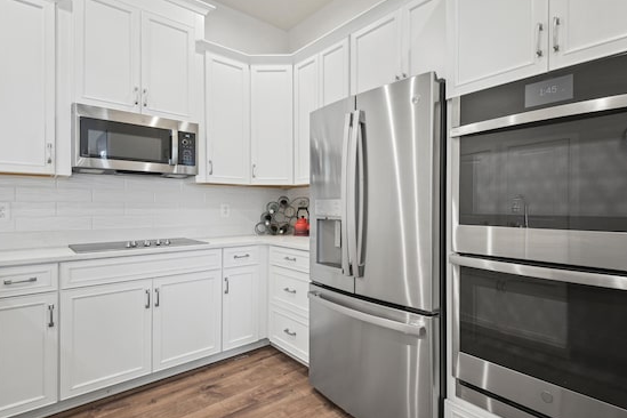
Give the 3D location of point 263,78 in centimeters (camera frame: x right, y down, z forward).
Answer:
(-44, -117, 326)

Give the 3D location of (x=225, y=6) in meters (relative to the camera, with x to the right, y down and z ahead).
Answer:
(-0.83, -1.94, 3.51)

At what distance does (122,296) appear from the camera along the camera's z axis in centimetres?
234

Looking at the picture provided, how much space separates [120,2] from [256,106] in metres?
1.18

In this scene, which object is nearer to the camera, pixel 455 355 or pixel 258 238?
pixel 455 355

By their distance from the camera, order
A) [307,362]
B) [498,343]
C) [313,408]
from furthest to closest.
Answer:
[307,362], [313,408], [498,343]

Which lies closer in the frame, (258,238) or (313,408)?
(313,408)

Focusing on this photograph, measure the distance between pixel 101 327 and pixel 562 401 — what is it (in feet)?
8.01

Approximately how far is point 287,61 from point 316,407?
276cm

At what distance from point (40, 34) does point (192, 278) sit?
70.1 inches

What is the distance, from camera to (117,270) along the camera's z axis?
232cm

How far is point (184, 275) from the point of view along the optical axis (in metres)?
2.61

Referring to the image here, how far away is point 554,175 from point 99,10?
9.38ft

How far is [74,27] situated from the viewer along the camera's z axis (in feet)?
7.85

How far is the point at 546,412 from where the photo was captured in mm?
1285

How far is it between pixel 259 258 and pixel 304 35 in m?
2.38

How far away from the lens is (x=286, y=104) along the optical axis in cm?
323

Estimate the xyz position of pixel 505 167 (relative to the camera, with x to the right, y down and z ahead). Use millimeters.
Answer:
(796, -172, 1433)

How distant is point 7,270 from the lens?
1.98 metres

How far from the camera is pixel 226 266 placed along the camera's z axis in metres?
2.81

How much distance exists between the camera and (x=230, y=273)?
2831 mm

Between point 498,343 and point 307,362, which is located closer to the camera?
point 498,343

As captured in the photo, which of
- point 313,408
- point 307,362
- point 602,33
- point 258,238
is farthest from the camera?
point 258,238
